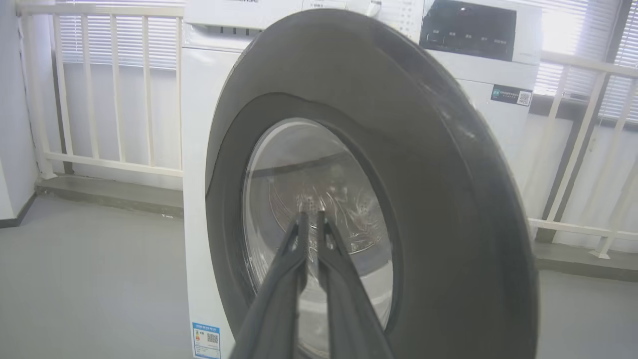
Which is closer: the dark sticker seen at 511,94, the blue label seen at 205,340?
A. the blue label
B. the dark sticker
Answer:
B
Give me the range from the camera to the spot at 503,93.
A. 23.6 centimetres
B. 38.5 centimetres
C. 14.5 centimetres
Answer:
B
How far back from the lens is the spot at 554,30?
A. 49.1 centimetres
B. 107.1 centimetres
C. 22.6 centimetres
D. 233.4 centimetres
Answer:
B
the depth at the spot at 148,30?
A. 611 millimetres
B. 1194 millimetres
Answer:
B
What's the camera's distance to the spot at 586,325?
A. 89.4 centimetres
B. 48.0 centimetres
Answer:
A
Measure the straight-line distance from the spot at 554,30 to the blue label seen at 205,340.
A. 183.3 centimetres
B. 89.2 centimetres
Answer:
A
